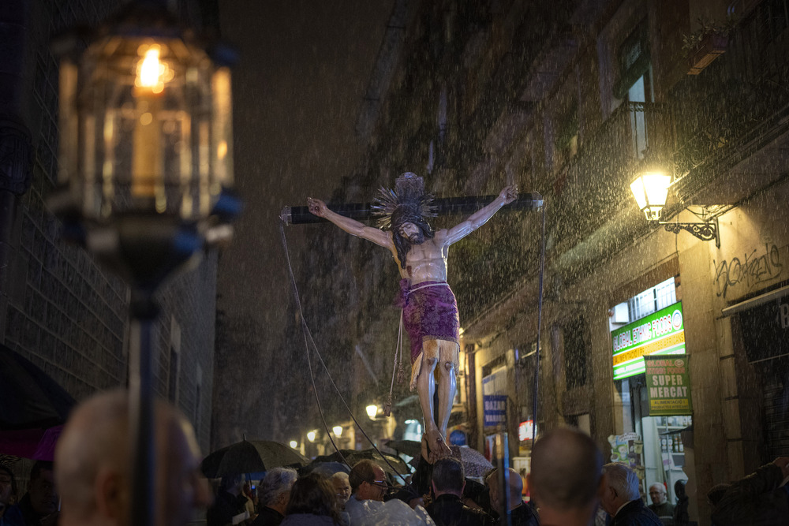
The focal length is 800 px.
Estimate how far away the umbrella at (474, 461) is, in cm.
665.2
